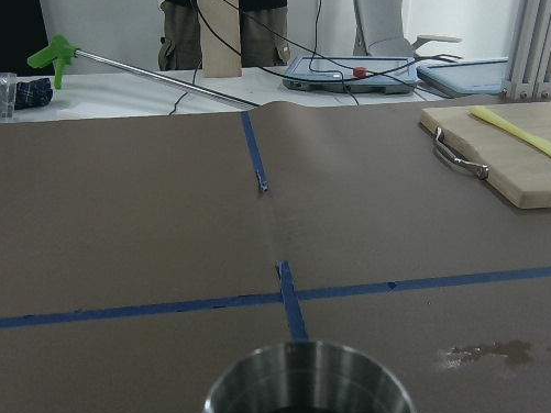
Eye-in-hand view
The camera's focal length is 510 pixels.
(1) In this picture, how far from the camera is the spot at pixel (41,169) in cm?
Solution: 53.0 cm
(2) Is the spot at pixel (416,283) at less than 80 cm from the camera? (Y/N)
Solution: Y
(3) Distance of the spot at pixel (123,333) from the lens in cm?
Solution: 31.1 cm
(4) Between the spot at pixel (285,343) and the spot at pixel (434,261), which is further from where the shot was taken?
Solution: The spot at pixel (434,261)
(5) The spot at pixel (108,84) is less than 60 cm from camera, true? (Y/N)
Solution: N
